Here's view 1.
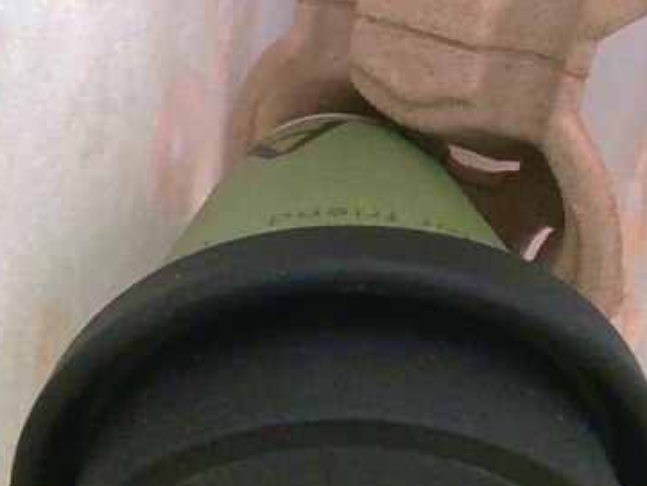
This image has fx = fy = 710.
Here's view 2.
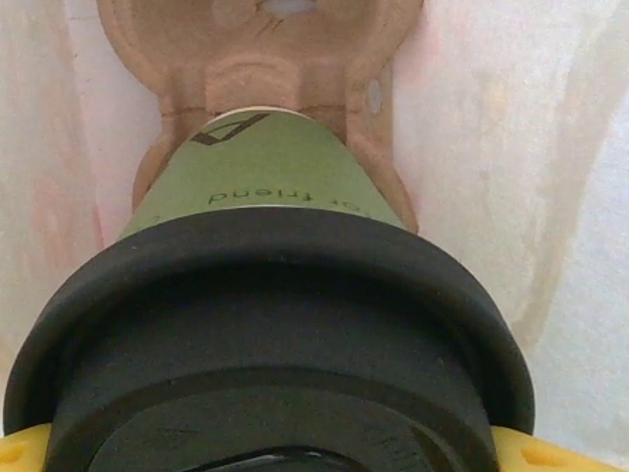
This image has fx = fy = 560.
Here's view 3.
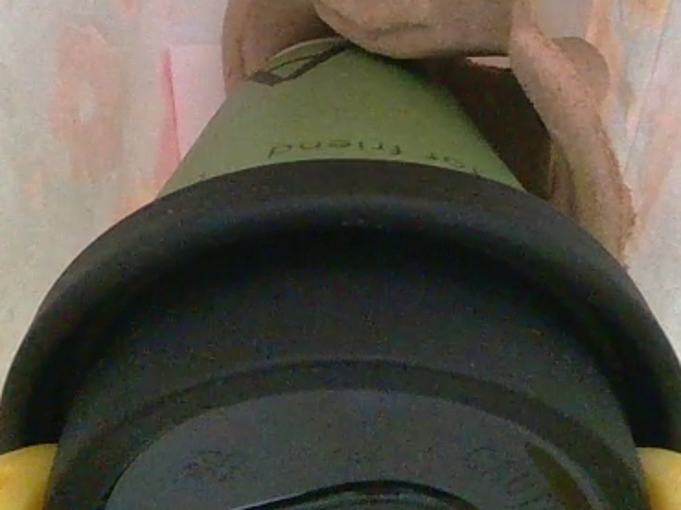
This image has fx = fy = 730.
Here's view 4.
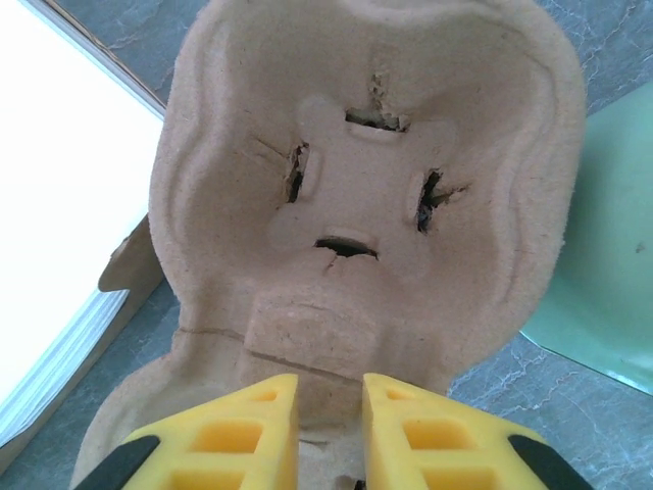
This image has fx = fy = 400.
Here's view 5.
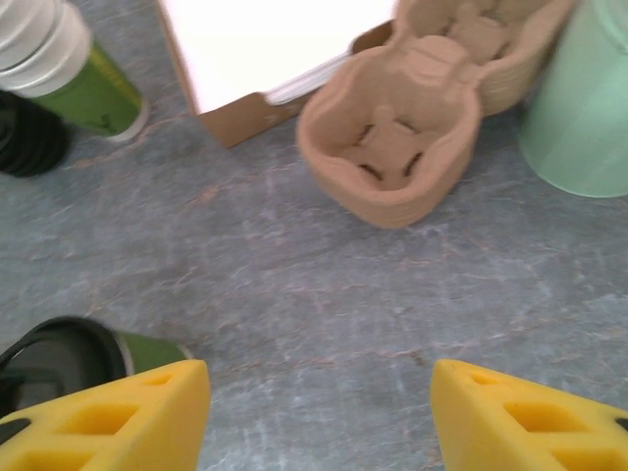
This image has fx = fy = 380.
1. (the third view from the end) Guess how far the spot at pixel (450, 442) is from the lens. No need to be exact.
3 in
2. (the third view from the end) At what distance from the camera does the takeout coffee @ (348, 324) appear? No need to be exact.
3 in
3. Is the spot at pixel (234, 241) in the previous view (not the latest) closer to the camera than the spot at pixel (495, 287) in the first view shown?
Nope
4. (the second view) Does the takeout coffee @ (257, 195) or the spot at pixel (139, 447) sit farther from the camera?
The takeout coffee @ (257, 195)
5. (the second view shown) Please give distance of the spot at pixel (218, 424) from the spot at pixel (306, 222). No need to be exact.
1 in
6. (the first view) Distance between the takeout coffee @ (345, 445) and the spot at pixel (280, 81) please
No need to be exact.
5 in
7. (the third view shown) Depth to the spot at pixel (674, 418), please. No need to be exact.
4 in
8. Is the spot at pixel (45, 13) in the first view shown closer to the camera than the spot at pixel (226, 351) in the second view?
Nope
